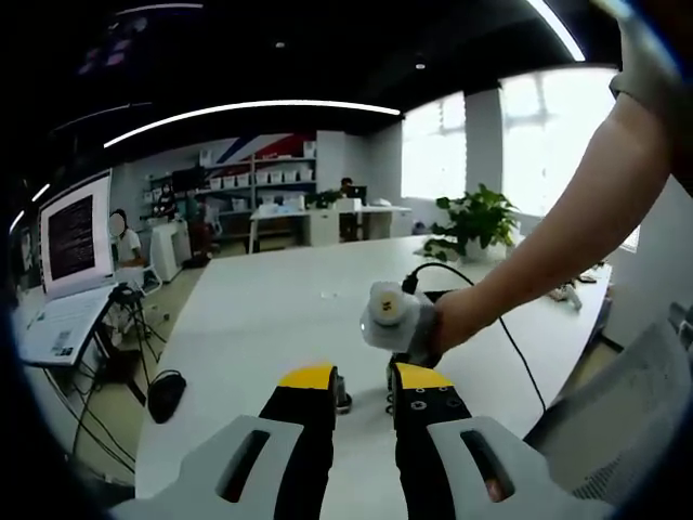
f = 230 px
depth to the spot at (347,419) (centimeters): 28.1
